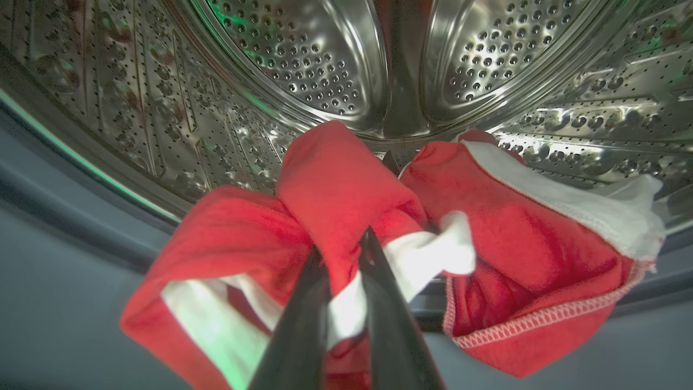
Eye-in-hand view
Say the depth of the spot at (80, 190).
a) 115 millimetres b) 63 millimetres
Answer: a
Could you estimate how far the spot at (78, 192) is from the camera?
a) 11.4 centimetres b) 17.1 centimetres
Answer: a
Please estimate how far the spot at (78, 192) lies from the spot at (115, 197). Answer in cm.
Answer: 1.5 centimetres
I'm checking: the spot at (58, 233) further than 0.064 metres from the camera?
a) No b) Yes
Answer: b
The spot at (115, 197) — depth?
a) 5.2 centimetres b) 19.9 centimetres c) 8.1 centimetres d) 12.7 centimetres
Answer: d
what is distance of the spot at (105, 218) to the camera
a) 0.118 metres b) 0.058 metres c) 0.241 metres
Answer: a
